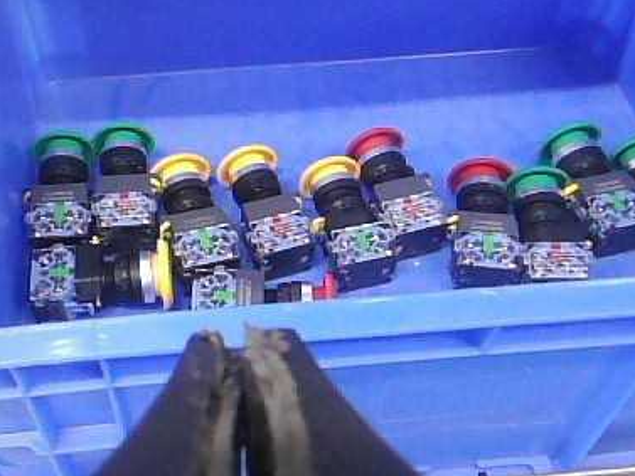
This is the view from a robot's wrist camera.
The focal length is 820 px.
> Estimate the camera's range to the surface at (53, 95).
0.548 meters
> Give me the depth of the surface at (236, 475).
0.104 meters
> Estimate the camera's range to the surface at (10, 89).
0.459 meters
> From this vantage point, how far off is the surface at (2, 46)?
0.449 meters
> Guess how far the surface at (329, 137) is from the lens.
0.546 meters
> Can you tell how far the surface at (440, 184) is from the camera?
0.525 meters
> Report the depth value at the surface at (21, 458).
0.335 meters
> Can you measure the surface at (440, 184) to the surface at (10, 89)?
0.266 meters
